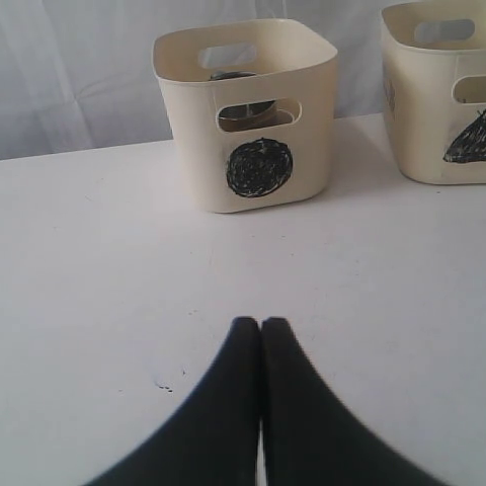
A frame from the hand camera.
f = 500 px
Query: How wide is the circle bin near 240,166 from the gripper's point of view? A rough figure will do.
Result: 6 inches.
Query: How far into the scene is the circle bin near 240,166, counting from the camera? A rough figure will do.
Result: 19 inches.
